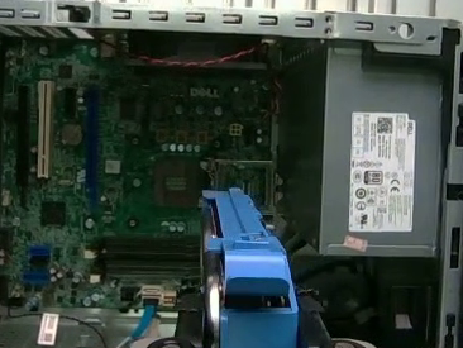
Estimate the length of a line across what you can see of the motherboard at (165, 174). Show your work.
Physical size ~ 24.4 cm
Edges: (3, 172), (274, 176)
Size in the image = sqrt((274 - 3)**2 + (176 - 172)**2) = 271 px
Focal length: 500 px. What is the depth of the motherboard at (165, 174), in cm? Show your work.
Depth = focal length * physical size / size in the image = 500 * 24.4 / 271 = 45.0 cm
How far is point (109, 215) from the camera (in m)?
0.46
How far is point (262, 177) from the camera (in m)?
0.46
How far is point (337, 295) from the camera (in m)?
0.48
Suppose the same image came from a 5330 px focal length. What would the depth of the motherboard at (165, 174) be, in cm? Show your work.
Depth = focal length * physical size / size in the image = 5330 * 24.4 / 271 = 479.9 cm
